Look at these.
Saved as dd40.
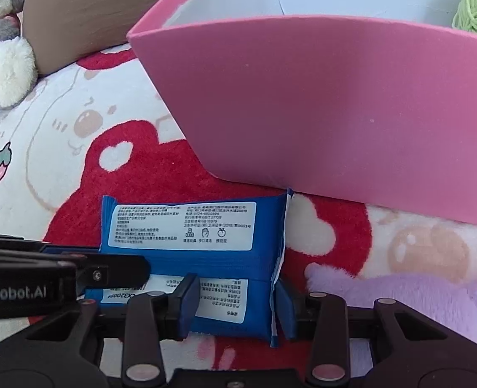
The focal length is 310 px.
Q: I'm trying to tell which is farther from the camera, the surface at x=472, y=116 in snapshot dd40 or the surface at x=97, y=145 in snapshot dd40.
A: the surface at x=97, y=145 in snapshot dd40
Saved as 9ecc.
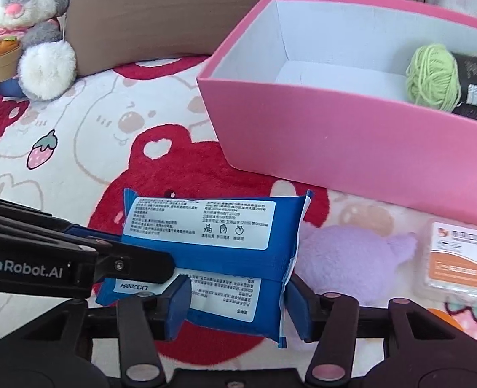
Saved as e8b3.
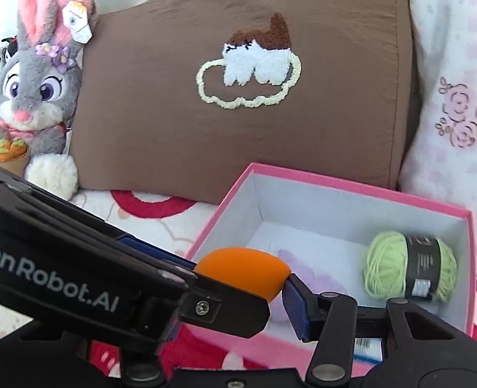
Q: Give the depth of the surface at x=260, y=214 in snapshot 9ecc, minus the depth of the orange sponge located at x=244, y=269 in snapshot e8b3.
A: 22 mm
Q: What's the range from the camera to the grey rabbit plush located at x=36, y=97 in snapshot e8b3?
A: 498 mm
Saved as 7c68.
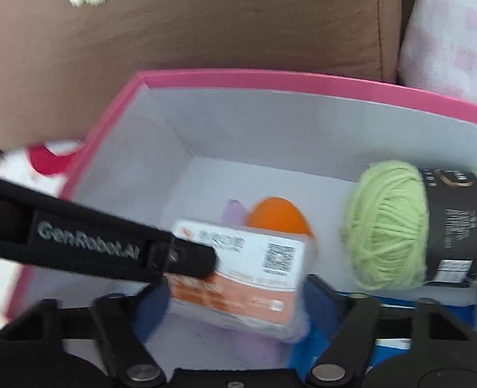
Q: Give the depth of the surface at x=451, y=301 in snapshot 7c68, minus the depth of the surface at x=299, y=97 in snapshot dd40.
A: 56 mm
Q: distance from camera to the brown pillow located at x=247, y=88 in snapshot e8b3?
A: 373 mm
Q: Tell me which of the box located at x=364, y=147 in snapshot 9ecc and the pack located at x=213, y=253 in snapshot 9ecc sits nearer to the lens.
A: the pack
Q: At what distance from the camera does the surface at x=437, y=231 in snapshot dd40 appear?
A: 146 mm
